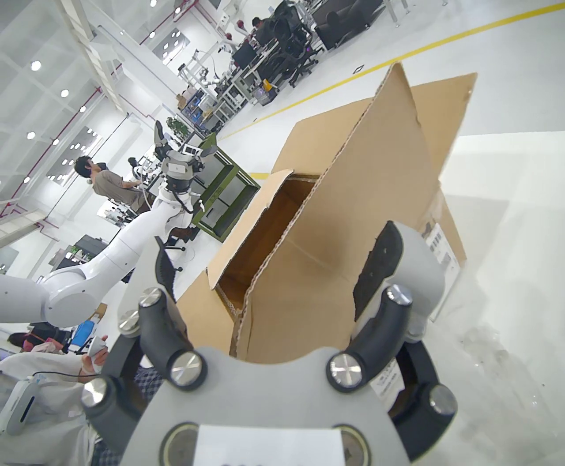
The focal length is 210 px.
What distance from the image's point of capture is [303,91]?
9.878ft

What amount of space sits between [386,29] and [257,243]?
338.6 cm

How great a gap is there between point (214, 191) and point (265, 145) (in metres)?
1.377

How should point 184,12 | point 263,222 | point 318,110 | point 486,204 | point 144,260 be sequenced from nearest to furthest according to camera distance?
point 144,260 < point 486,204 < point 263,222 < point 318,110 < point 184,12

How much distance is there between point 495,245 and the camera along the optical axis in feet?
0.814

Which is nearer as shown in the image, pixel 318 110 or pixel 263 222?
pixel 263 222

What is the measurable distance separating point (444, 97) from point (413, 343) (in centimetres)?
23.7

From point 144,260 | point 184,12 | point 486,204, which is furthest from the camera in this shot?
point 184,12

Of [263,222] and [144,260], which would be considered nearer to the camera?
[144,260]

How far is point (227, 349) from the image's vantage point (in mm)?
249

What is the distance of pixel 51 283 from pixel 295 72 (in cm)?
393.8

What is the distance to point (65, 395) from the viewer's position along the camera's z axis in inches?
25.02

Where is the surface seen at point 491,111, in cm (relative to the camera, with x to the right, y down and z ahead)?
(113.6, -59.9, 100.3)

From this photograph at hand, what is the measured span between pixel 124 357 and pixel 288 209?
398mm

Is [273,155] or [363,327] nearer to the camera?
[363,327]

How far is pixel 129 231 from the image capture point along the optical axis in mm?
499

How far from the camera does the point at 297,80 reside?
3423 millimetres

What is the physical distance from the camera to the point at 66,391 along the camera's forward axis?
2.114ft

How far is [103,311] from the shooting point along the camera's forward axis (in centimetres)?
340.0

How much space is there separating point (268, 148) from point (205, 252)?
1470 millimetres

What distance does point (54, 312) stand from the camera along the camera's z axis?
391 mm

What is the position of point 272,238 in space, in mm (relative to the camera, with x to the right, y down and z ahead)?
(-11, 29, 444)

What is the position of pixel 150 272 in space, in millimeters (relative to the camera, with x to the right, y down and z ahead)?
(-55, 21, 91)
